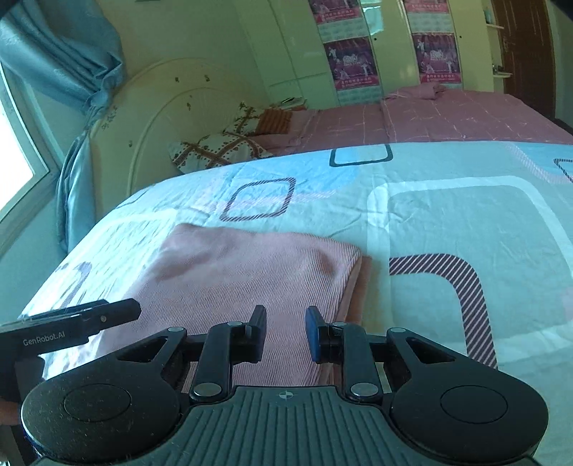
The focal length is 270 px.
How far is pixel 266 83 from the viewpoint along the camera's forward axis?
2.071m

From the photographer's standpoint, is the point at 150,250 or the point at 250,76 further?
the point at 250,76

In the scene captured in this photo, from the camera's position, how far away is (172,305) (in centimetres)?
21.9

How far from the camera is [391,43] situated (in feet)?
5.112

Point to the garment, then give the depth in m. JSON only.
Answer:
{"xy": [244, 272], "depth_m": 0.239}

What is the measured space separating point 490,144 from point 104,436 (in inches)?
21.42

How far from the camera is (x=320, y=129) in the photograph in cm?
139.4

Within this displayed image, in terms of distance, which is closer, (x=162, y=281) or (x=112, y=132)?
(x=162, y=281)

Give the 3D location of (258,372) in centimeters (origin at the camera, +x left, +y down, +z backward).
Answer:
(1.9, 8.3, -16.5)

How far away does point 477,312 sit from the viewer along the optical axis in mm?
175

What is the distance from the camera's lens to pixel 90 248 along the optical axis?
45.4 centimetres

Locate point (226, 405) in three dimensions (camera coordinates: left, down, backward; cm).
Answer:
(1.3, 3.5, -5.2)

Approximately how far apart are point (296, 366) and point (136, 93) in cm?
117.0

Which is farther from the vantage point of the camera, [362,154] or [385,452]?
[362,154]

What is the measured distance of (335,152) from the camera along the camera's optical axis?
1.475 feet

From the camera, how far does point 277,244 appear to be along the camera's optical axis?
0.868 ft

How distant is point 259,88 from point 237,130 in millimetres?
876

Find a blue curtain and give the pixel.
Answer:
[64, 65]

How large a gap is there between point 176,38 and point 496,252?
5.308ft
